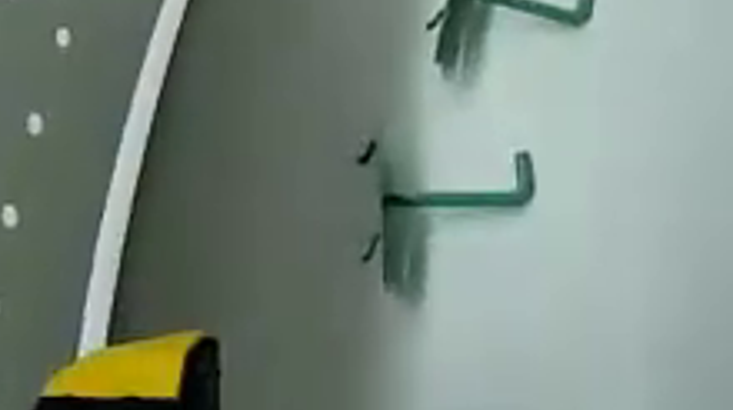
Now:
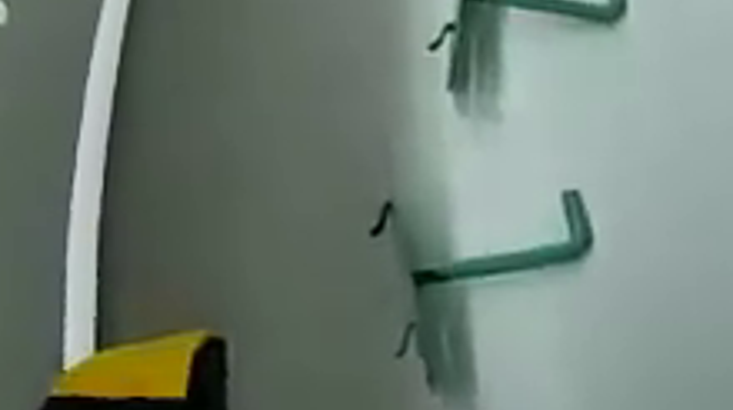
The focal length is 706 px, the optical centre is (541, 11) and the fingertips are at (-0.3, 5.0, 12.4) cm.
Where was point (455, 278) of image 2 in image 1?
[418, 205]
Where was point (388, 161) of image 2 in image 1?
[378, 116]
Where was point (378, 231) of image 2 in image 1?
[364, 160]
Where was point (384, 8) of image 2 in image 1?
[393, 6]
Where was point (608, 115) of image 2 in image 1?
[570, 97]
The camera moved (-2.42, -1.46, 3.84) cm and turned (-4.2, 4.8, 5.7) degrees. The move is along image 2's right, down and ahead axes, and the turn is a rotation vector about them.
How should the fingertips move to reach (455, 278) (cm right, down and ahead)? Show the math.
In image 1: (418, 205)
Lens distortion: large, but it has little effect on this depth
Corrected for the turn = (418, 205) rotated by (4.2, -4.8, -5.7) degrees = (376, 167)
Disparity in y = 167 - 278 = -111 px
Pixels from centre = 167 - 11 = 156 px
Depth = (focal length × move down - pixels from centre × move ahead) / disparity = (706 × (-1.46) - 156 × 3.84) / (-111) = (-1030.76 - 599.04) / (-111) = -1629.8 / (-111) = 14.7 cm
Right of the camera ≈ -1.9 cm
Down from the camera ≈ 5.9 cm
From the fingertips = (right, down, depth) - fingertips = (-1.9, 5.9, 14.7) - (-0.3, 5.0, 12.4) = (-1.6, 0.9, 2.3) cm
Between the fingers? no
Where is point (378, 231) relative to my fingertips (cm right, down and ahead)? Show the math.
In image 1: (364, 160)
Lens distortion: small
Corrected for the turn = (364, 160) rotated by (4.2, -4.8, -5.7) degrees = (316, 130)
Disparity in y = 130 - 231 = -101 px
Pixels from centre = 130 - 11 = 119 px
Depth = (focal length × move down - pixels from centre × move ahead) / disparity = (706 × (-1.46) - 119 × 3.84) / (-101) = (-1030.76 - 456.96) / (-101) = -1487.72 / (-101) = 14.7 cm
Right of the camera ≈ -3.6 cm
Down from the camera ≈ 4.9 cm
From the fingertips = (right, down, depth) - fingertips = (-3.6, 4.9, 14.7) - (-0.3, 5.0, 12.4) = (-3.3, -0.1, 2.3) cm
Between the fingers? no
